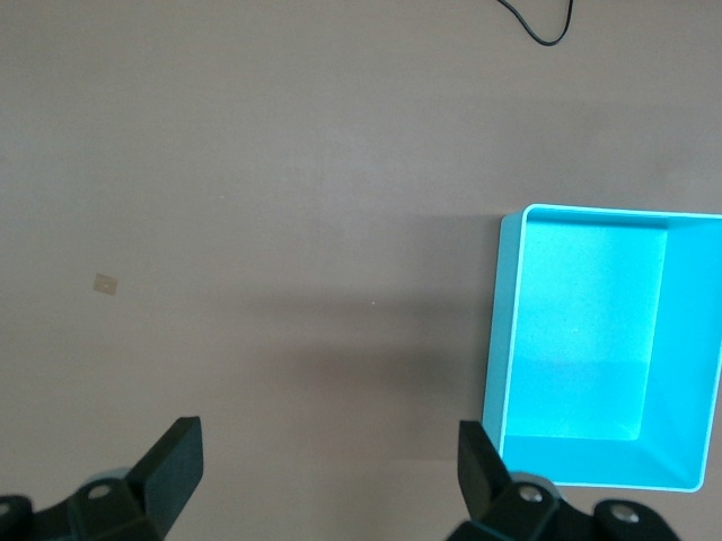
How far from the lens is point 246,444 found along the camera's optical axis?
600 mm

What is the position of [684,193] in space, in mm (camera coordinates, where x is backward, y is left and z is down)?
(-564, -418, -103)

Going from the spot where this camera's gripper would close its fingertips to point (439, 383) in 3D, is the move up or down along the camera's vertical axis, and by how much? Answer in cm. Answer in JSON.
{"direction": "down", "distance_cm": 9.1}

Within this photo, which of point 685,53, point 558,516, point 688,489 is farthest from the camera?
point 685,53

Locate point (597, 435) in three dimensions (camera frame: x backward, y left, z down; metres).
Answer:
(-0.597, -0.322, 0.226)

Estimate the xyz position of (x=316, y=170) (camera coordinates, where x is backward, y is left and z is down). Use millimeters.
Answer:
(-560, 61, -130)

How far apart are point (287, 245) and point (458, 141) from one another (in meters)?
0.258

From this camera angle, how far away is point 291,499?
0.609 m

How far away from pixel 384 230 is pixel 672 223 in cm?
35.8

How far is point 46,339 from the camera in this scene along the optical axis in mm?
583

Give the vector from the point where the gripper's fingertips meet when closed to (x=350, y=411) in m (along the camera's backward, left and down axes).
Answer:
(-0.431, 0.008, 0.131)

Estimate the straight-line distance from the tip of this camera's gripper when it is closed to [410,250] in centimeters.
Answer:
42.3

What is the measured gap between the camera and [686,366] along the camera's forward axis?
529 mm

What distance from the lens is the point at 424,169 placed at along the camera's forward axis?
0.560m

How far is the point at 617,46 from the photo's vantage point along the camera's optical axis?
545mm

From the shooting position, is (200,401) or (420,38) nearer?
(420,38)

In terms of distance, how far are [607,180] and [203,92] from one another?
0.530 meters

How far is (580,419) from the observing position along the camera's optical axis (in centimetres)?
59.5

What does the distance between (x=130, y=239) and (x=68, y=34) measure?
0.264 metres

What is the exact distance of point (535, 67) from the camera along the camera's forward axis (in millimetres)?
547

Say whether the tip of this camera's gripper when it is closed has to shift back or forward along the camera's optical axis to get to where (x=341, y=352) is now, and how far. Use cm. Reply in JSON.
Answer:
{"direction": "forward", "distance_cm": 42.2}

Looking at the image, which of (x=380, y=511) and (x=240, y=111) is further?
(x=380, y=511)

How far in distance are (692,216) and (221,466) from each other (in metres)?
0.658

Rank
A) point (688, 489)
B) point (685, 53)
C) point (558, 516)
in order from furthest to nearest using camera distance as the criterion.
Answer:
1. point (685, 53)
2. point (688, 489)
3. point (558, 516)

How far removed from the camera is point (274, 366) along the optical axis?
1.929 ft

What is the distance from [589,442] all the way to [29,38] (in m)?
0.894

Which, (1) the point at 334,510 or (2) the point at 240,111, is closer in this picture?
(2) the point at 240,111
